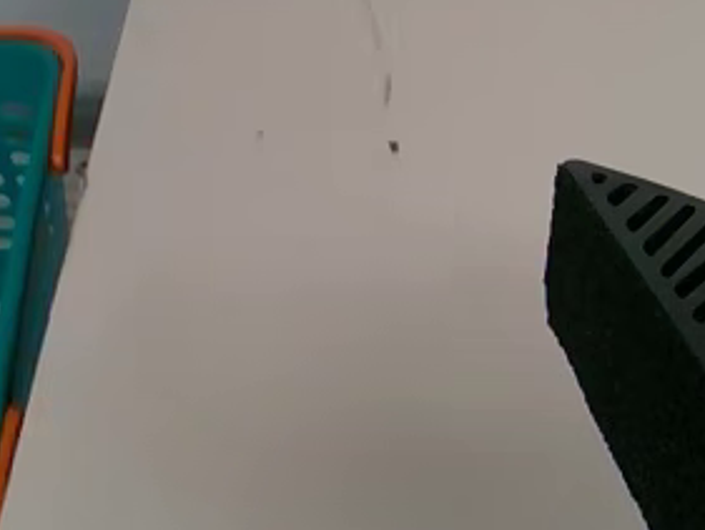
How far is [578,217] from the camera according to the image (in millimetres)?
121

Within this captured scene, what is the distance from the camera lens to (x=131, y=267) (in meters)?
0.37

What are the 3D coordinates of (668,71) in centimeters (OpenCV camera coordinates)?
(14.2, -8.8, 44.4)

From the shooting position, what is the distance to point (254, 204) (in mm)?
390

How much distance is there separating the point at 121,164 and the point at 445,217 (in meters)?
0.14

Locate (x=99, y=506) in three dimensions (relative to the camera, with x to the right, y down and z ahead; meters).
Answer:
(-0.081, 0.076, 0.313)

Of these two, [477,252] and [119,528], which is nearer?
[119,528]

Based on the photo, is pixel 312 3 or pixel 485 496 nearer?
pixel 485 496

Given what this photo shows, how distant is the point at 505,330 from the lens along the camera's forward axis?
359 mm

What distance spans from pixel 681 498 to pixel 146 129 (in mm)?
347

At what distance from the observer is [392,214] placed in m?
0.39

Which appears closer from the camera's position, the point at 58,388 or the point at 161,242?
the point at 58,388

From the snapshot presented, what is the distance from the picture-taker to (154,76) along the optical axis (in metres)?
0.43

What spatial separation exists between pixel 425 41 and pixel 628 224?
354 millimetres

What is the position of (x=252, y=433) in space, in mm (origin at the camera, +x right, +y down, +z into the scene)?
(-34, 55, 330)

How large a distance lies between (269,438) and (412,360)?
0.189 ft

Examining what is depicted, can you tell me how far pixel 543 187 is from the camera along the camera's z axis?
0.40 m

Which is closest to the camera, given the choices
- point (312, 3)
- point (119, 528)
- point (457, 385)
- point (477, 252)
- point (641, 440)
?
point (641, 440)

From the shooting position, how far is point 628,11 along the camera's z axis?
18.51 inches

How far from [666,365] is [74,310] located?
0.29 meters

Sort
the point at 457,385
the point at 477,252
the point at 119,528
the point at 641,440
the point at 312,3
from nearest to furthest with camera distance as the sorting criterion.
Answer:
the point at 641,440
the point at 119,528
the point at 457,385
the point at 477,252
the point at 312,3

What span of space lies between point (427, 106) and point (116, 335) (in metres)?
0.17

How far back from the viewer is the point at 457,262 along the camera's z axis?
0.38 m
